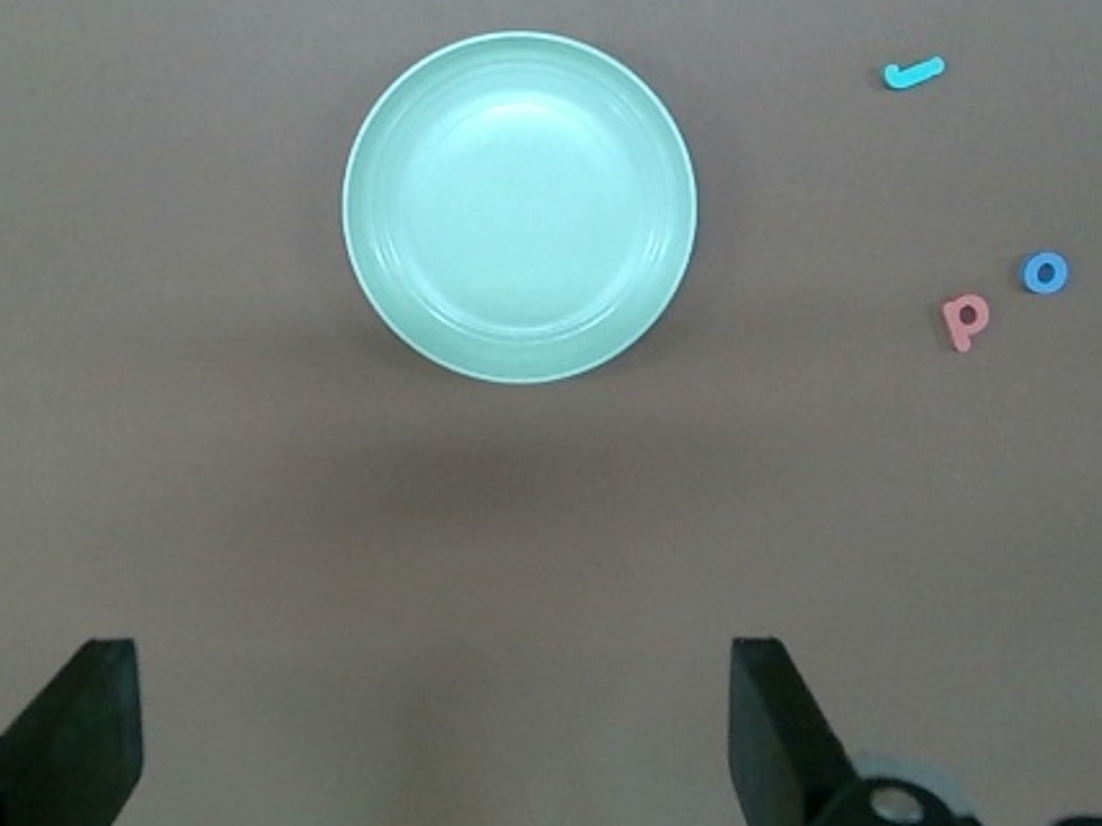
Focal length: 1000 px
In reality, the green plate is 19.6 cm wide.
